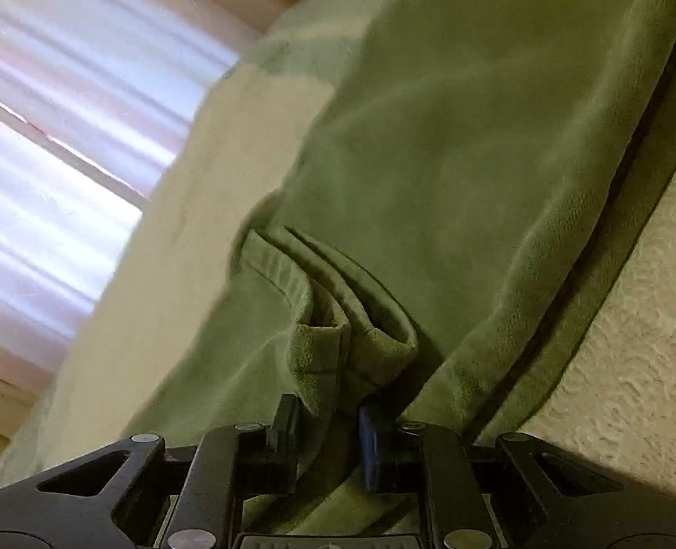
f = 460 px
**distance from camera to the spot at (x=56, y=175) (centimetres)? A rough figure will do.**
150cm

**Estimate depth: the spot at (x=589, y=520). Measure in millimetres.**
57mm

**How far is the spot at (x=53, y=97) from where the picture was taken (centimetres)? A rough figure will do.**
143cm

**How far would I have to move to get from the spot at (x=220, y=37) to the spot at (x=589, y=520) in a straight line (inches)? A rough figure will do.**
73in

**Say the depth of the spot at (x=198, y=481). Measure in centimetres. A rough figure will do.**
7cm

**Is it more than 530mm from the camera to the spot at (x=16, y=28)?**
yes

